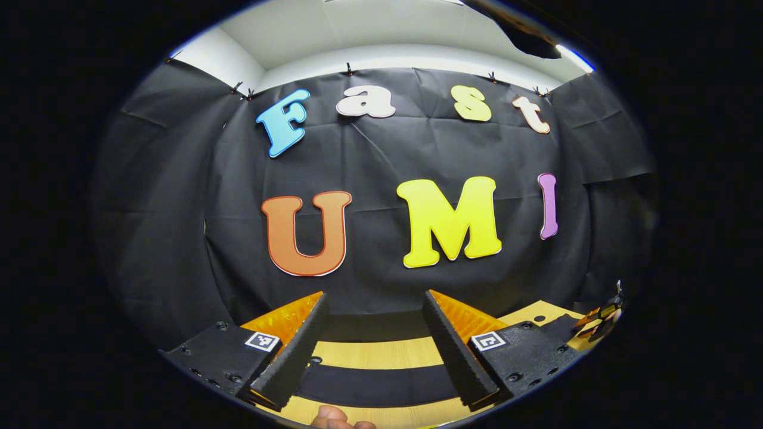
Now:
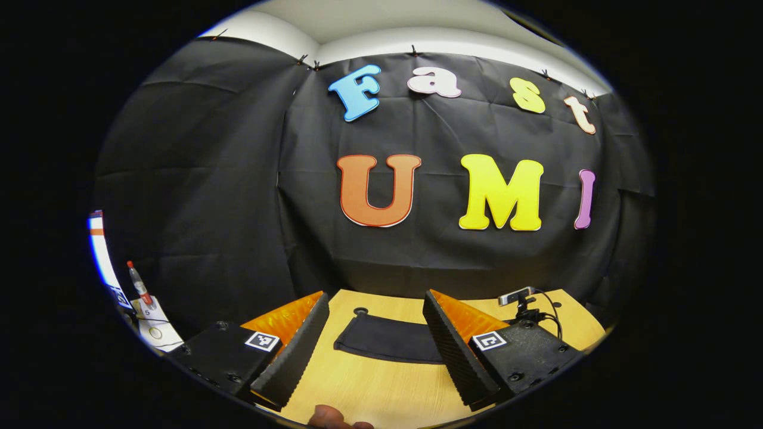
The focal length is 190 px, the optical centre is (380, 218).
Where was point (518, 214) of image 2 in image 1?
[473, 240]
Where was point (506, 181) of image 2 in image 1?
[453, 206]
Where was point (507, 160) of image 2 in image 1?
[452, 181]
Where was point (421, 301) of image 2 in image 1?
[380, 344]
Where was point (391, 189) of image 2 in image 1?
[321, 233]
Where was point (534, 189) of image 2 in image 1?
[487, 209]
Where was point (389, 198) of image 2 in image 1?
[320, 244]
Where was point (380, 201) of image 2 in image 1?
[310, 247]
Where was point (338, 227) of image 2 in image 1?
[271, 279]
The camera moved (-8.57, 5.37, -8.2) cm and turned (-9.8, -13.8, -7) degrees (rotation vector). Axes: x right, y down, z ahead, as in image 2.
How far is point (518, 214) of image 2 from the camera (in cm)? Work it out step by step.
Same point in image 1: (473, 240)
Lens distortion: too large to triangulate
Depth by eye ≈ 58.0 cm
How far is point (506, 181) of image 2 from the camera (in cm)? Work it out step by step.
Same point in image 1: (453, 206)
Lens distortion: too large to triangulate
Depth by eye ≈ 57.9 cm
